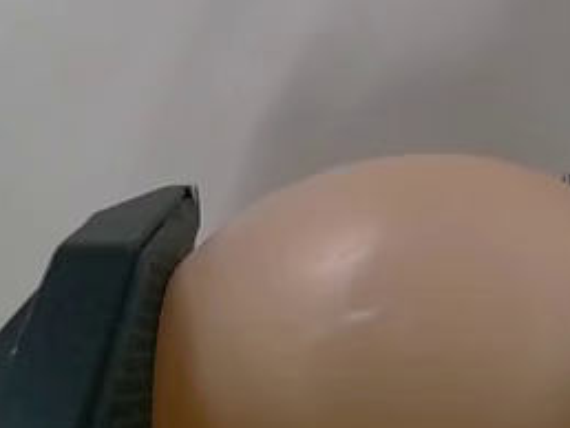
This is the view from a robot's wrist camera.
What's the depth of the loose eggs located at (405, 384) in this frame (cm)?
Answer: 6.8
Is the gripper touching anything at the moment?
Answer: Yes, its dark finger appears to be against the side of a smooth, rounded, tan object that looks like an egg.
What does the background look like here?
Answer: A plain, pale grey surface
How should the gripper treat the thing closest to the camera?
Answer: Gently, with a light squeeze
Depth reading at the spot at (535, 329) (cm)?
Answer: 6.9
